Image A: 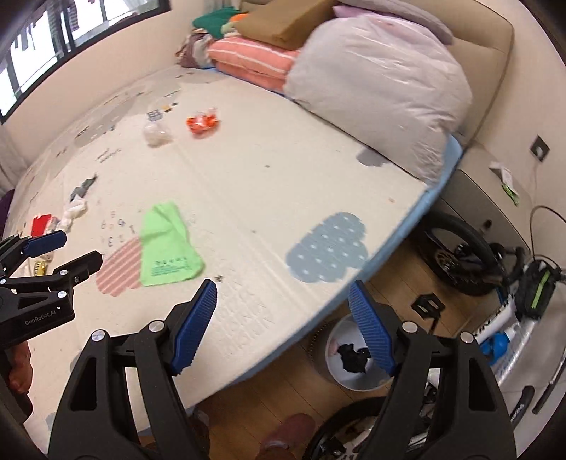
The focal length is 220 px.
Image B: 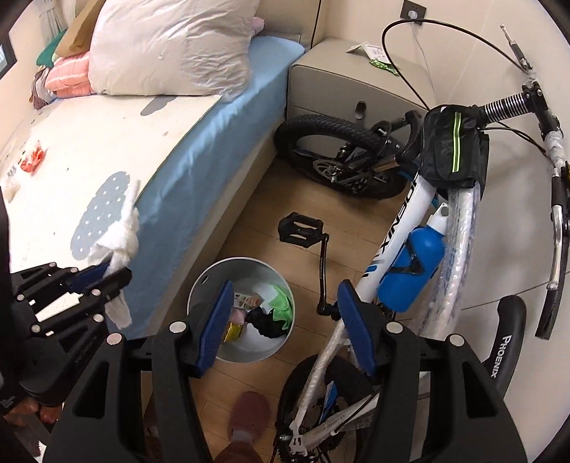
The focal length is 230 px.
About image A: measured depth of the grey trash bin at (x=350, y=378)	59 centimeters.
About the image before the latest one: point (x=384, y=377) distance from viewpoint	43 centimeters.
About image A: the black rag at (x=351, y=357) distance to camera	62 centimeters.
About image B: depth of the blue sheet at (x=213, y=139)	37 centimeters.
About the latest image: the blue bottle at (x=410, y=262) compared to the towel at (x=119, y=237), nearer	The towel.
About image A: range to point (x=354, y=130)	49 centimeters.
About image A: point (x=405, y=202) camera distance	40 centimeters.
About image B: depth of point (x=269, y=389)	58 centimeters.
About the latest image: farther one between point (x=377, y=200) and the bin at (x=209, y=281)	Point (x=377, y=200).
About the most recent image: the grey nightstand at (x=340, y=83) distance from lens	49 centimeters.
